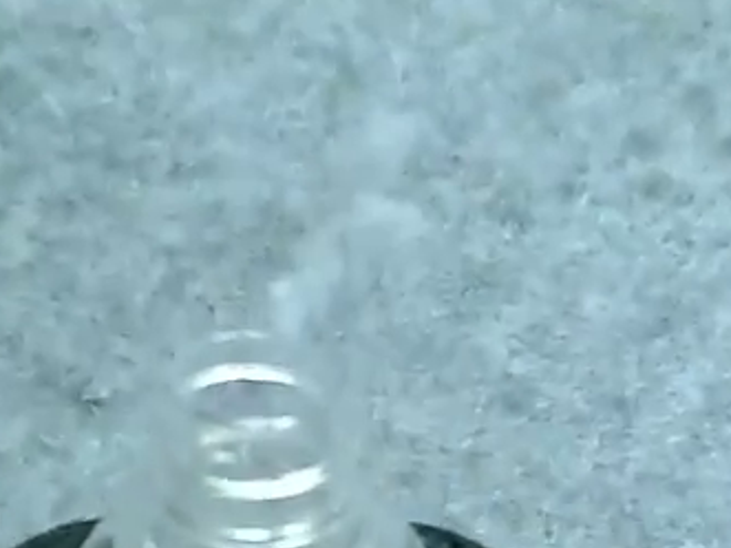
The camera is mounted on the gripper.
**Question:** Compute the depth of the surface at <350, 255> in camera coordinates.
**Answer:** About 18.2 centimeters

**Question:** Quick one: depth of the surface at <628, 87>?
**Answer:** About 18.8 centimeters

**Question:** what depth is the surface at <361, 361> at
**Answer:** About 18.4 centimeters

**Question:** Determine whether the surface at <352, 93> is located at a distance greater than 40 centimeters from the camera.
**Answer:** No

**Question:** Estimate how far the surface at <350, 255> lies from the surface at <138, 9> in the physical scene.
**Answer:** About 5.6 centimeters

**Question:** I want to know how far the surface at <263, 104> is from the camera.
**Answer:** About 17.6 centimeters

**Question:** Give me the range from the camera to the surface at <138, 9>.
**Answer:** About 17.1 centimeters

**Question:** What depth does the camera see the surface at <449, 9> at?
**Answer:** About 18.0 centimeters

